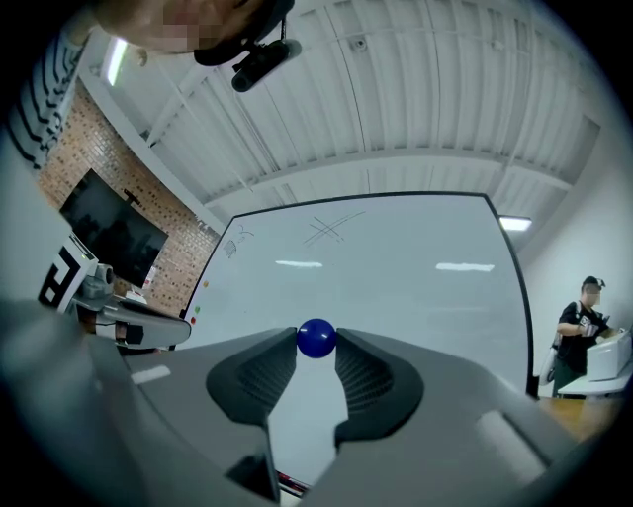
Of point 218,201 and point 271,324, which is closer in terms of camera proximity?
point 271,324

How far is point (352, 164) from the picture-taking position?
145.5 centimetres

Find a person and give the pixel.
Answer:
(580,328)

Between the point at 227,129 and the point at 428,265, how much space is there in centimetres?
210.4

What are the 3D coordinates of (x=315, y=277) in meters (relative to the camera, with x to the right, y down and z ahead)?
(-0.007, 0.069, 0.417)

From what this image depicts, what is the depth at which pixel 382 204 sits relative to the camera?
47.4 centimetres

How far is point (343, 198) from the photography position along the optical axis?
21.83 inches

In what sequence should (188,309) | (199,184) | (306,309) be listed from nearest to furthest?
(306,309) < (188,309) < (199,184)

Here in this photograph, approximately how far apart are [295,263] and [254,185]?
1.863m

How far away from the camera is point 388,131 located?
1.193m

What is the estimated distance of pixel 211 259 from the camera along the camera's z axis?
66.9cm

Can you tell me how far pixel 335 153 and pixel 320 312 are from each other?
1.687 metres

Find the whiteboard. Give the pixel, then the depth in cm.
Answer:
(376, 267), 37.0 cm

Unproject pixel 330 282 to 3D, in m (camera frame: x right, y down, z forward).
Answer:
(0.036, 0.078, 0.393)

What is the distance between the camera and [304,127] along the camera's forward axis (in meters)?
1.242

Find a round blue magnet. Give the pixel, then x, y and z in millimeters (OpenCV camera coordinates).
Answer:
(316, 338), at (0, 62, 101)

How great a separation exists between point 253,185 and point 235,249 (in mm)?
1607

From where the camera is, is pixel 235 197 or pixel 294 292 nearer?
pixel 294 292

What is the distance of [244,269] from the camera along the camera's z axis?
0.537 meters

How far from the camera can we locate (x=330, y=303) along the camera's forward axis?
0.362 metres
